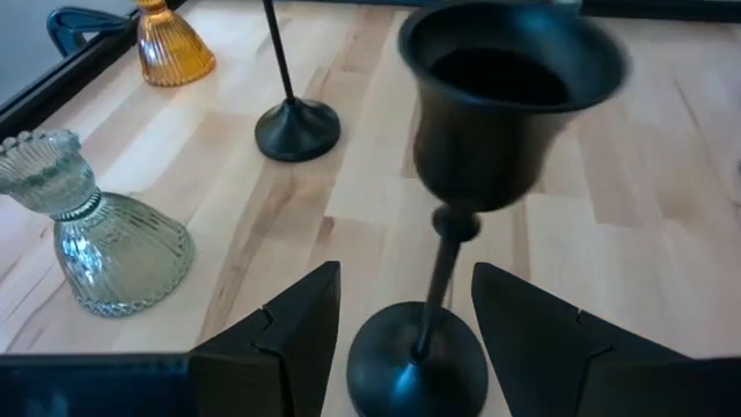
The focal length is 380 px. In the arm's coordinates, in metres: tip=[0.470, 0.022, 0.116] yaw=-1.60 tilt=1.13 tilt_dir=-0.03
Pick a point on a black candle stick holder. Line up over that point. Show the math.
Black candle stick holder: pixel (513, 63)
Where the gripper would land: (408, 277)
Offset right in the picture ≈ 0.017 m
Offset up in the picture ≈ 0.004 m
Picture right, in the arm's axes = (cos(yaw), sin(yaw)) = (cos(-1.60), sin(-1.60)) = (-0.029, -1.000)
Picture up, in the arm's axes = (-sin(yaw), cos(yaw)) = (1.000, -0.029)
Move = offset right × picture right + offset up × picture up = 0.017 × (-0.029, -1.000) + 0.004 × (1.000, -0.029) = (0.004, -0.017) m
Goal = tip + move = (0.470, 0.022) + (0.004, -0.017) = (0.474, 0.005) m
Length of the move = √(0.004² + (-0.017)²) = 0.017 m
Lined up before moving (within 0.02 m)? 0.017 < 0.02, so yes
